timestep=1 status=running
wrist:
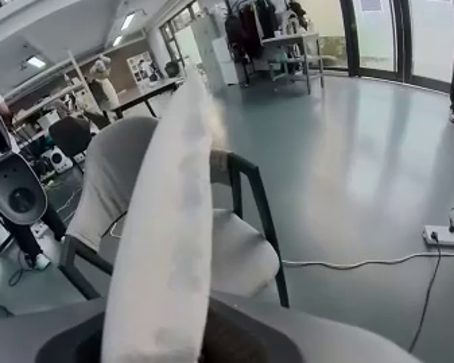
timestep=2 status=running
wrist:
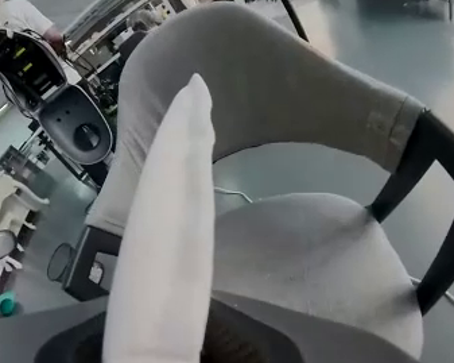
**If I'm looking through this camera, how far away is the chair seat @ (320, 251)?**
From the look of it, the chair seat @ (320, 251) is 0.32m from the camera.

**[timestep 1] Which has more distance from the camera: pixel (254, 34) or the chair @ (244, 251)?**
For the chair @ (244, 251) versus pixel (254, 34), the deeper object is pixel (254, 34).

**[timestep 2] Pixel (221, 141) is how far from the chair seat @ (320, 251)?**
The real-world distance between the chair seat @ (320, 251) and pixel (221, 141) is approximately 0.26m.

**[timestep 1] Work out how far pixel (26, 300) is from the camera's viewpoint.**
Looking through the camera, pixel (26, 300) is about 0.84m away.

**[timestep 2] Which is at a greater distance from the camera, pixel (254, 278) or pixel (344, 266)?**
Of pixel (254, 278) and pixel (344, 266), the one sitting further away is pixel (254, 278).

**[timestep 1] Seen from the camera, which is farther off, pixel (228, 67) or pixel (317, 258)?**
Of pixel (228, 67) and pixel (317, 258), the more remote from the camera is pixel (228, 67).

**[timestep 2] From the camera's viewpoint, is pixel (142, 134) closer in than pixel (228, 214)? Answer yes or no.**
Yes.

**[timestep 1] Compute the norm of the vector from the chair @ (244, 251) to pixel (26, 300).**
Pixel (26, 300) lies at a distance from the chair @ (244, 251) of about 1.57m.

